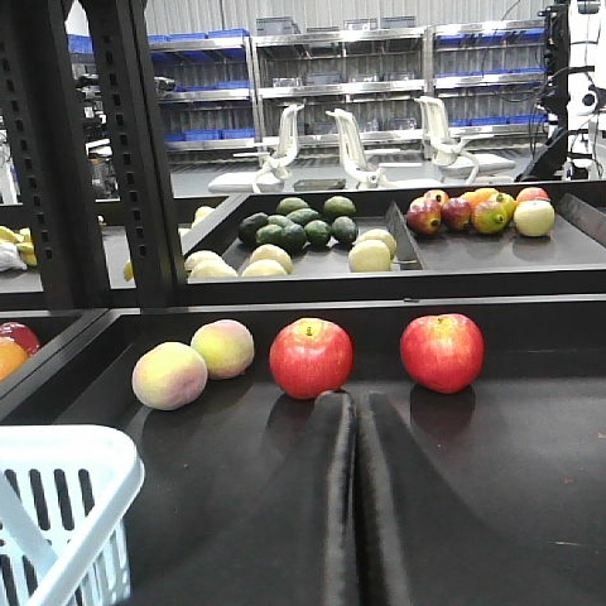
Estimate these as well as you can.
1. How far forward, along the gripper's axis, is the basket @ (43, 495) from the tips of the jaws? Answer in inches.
9.3 in.
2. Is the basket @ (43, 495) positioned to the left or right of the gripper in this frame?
Left.
